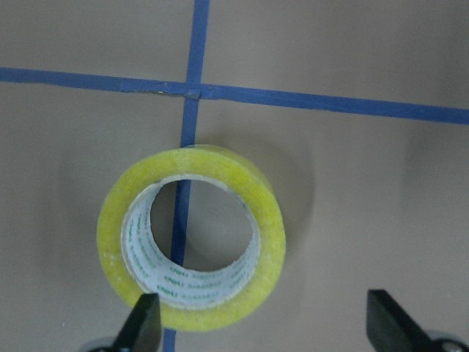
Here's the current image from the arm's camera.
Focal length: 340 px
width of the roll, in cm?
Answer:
roughly 11.0 cm
